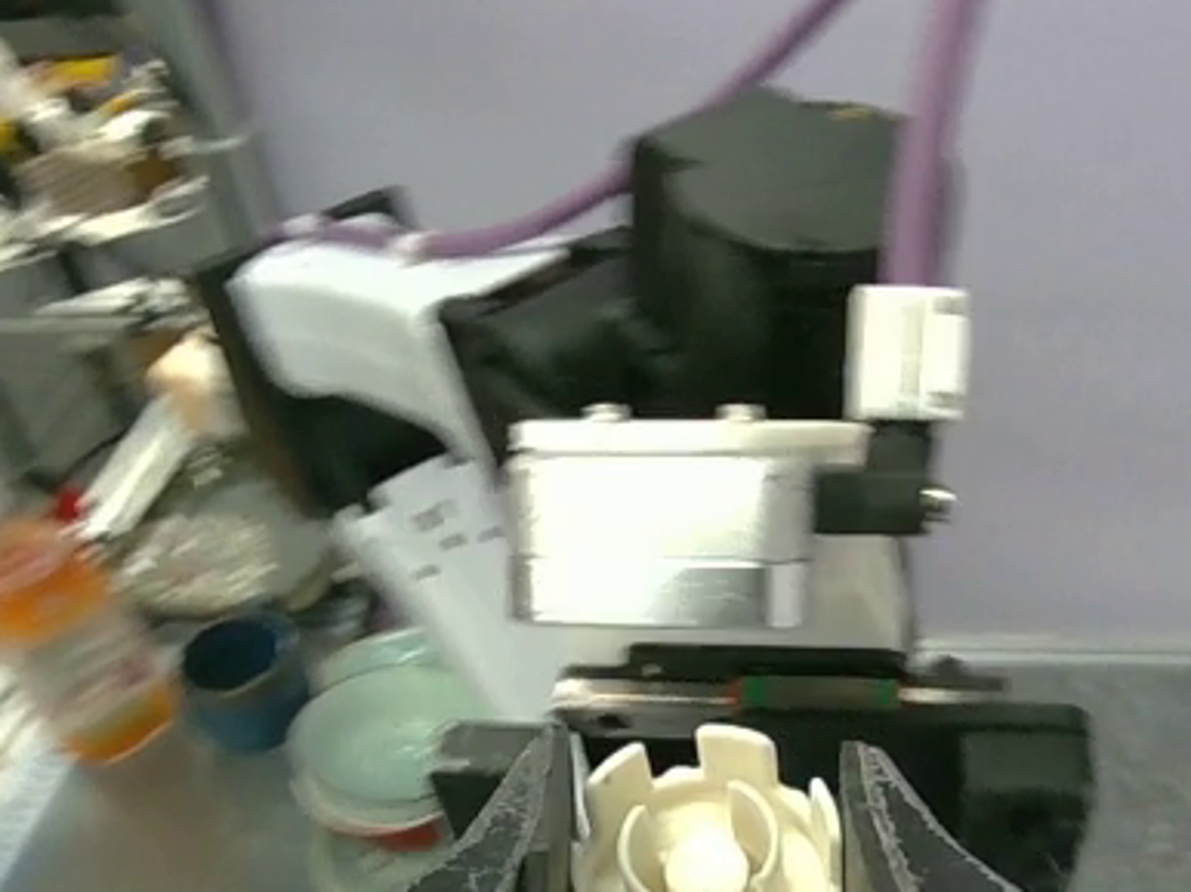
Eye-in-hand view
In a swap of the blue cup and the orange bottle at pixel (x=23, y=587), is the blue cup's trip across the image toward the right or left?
left
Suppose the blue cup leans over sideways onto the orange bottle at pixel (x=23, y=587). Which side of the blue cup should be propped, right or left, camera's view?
left
